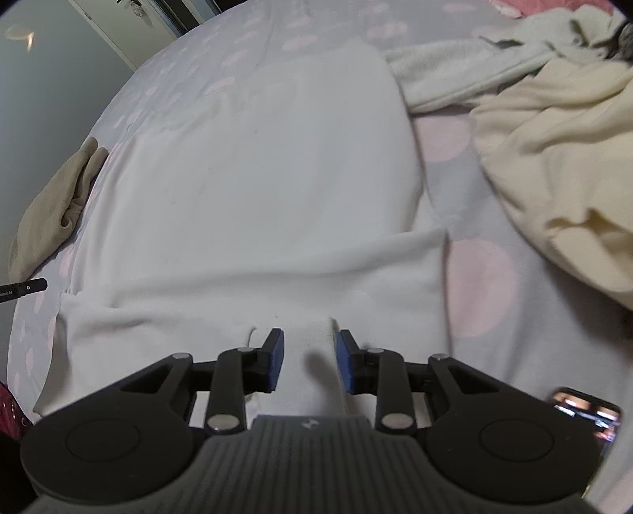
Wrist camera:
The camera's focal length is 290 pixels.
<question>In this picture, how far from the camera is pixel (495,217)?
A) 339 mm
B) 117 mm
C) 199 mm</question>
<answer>C</answer>
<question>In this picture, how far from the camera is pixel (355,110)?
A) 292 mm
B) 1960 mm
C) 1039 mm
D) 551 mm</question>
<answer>A</answer>
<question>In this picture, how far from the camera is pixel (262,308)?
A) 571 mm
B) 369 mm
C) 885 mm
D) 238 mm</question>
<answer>D</answer>
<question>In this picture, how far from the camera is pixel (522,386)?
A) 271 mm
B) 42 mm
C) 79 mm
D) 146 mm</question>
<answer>D</answer>
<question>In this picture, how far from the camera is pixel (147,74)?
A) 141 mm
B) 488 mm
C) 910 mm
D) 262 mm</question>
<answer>C</answer>
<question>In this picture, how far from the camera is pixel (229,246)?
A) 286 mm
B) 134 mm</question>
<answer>A</answer>
